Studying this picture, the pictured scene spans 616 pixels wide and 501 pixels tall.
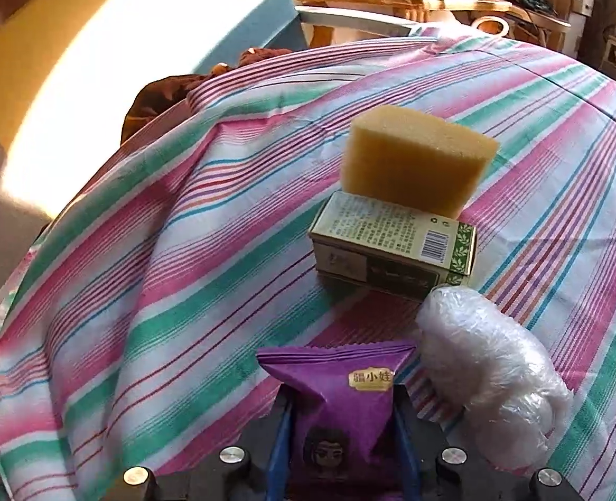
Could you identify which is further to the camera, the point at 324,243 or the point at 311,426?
the point at 324,243

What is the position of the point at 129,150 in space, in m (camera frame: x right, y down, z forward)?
(-0.180, -0.107, 0.282)

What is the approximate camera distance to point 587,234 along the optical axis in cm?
15.4

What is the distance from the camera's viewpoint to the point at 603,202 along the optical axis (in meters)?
0.168

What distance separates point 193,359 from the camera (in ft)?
0.470

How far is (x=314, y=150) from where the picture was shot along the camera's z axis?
9.06 inches

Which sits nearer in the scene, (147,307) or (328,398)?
(328,398)

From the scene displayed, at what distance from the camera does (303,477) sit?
88 mm

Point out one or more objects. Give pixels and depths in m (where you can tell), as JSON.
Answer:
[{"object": "yellow sponge", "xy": [414, 165], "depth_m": 0.142}, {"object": "clear crumpled plastic bag", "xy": [491, 382]}, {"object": "green box", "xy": [390, 248], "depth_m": 0.131}, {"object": "purple snack packet", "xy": [343, 398], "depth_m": 0.093}]

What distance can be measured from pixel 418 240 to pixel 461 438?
0.085 m

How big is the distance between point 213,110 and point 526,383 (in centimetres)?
25.2

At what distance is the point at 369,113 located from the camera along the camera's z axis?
0.155 meters

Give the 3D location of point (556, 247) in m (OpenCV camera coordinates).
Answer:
(0.146, -0.009, 0.153)

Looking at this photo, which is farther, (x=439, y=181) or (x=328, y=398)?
(x=439, y=181)

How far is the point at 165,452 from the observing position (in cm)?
11.4

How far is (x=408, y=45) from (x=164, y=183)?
1.321 feet

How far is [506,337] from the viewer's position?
0.093 metres
